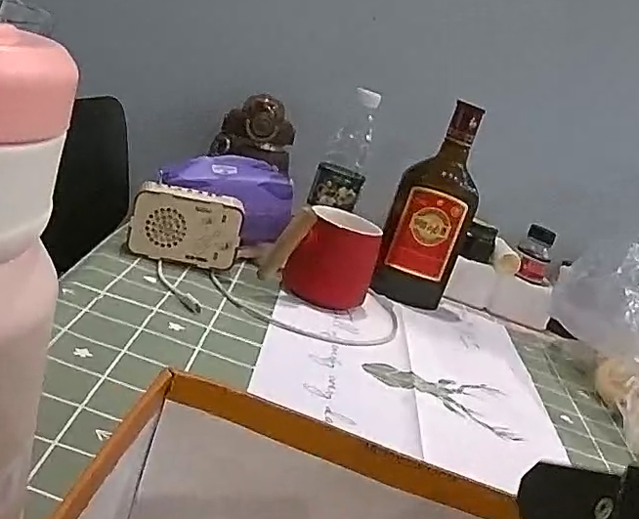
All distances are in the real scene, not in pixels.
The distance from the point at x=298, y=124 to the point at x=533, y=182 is 33.8 centimeters.
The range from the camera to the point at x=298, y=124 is 98.9 centimeters.
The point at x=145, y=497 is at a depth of 28.5 centimeters.
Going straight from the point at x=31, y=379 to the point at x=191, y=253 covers 59.8 centimeters.
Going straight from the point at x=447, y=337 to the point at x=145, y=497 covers 56.3 centimeters.
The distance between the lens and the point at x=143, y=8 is 94.8 centimeters.
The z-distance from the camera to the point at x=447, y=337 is 80.5 centimeters.
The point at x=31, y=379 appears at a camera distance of 14.3 centimeters.
